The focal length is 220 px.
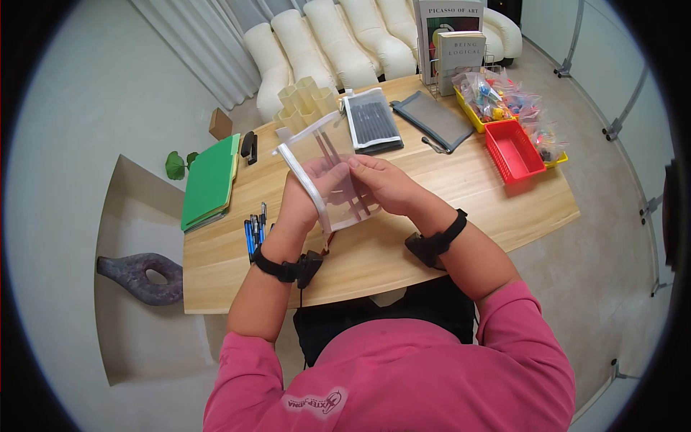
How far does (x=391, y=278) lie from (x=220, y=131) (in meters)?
1.743

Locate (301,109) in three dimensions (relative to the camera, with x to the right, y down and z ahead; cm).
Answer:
(-12.2, -31.5, 59.8)

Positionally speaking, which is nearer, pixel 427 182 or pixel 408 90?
pixel 427 182

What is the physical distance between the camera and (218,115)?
5.498 feet

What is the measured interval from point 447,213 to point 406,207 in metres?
0.069

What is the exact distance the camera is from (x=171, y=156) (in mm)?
1031

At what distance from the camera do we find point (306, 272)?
376 millimetres

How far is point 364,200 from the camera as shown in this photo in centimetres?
40.2

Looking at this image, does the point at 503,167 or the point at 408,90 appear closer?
the point at 503,167

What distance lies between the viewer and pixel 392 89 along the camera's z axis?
1.911 feet

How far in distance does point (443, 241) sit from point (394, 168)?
14.3 centimetres

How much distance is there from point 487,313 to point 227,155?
2.669 ft

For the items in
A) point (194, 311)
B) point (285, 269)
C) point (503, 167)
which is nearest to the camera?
point (285, 269)

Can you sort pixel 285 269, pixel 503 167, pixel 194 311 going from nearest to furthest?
pixel 285 269 < pixel 503 167 < pixel 194 311

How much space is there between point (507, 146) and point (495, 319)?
1.390 ft

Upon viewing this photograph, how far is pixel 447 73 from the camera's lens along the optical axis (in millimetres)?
458

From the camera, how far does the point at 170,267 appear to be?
1.007 meters

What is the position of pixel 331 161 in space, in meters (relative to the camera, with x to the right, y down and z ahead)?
(-0.019, -0.090, 0.367)

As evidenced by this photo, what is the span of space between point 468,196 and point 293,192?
0.369 m

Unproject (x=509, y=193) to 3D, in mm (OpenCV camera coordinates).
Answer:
(385, -51, 405)

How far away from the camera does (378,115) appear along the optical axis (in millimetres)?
529

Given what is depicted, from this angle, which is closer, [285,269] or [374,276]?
[285,269]

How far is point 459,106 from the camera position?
1.671 feet
